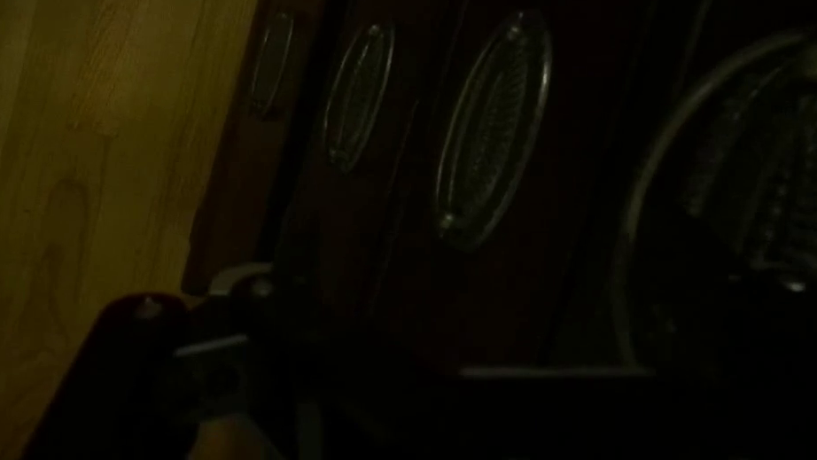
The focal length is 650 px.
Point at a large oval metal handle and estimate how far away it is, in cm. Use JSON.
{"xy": [495, 121], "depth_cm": 27.4}
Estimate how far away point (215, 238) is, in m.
0.662
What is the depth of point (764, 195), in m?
0.156
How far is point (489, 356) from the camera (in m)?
0.251
